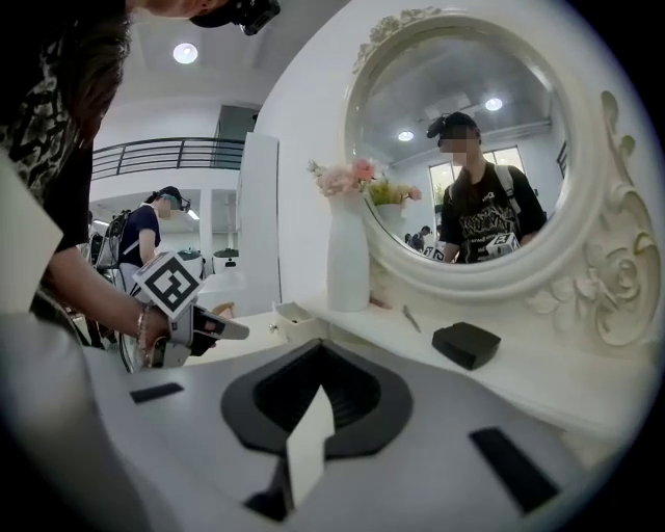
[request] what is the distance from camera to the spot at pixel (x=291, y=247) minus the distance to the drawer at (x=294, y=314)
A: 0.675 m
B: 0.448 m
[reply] B
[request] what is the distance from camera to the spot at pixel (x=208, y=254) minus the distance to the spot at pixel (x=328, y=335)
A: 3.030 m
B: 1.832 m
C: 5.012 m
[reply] B
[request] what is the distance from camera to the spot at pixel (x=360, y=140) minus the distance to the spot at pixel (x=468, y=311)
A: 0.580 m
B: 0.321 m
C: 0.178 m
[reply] C
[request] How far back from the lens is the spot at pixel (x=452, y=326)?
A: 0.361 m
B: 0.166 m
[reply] B
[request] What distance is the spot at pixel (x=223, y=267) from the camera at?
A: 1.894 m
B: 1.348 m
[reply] A
